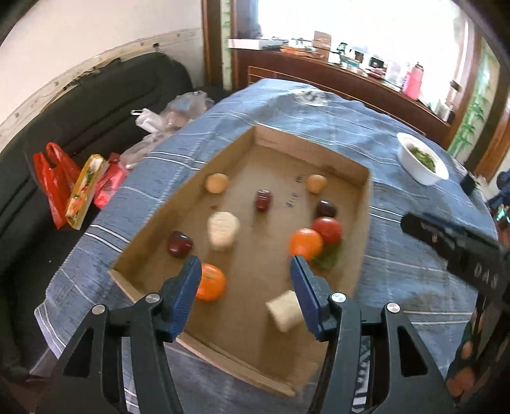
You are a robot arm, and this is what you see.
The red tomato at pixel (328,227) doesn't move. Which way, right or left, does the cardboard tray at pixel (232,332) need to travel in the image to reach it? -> Right.
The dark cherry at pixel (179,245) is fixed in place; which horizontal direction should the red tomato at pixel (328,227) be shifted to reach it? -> Left.
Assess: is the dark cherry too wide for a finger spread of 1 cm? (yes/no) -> Yes.
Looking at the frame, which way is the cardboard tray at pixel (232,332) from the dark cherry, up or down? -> Down.
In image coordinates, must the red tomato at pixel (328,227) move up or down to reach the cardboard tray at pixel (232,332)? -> Down.
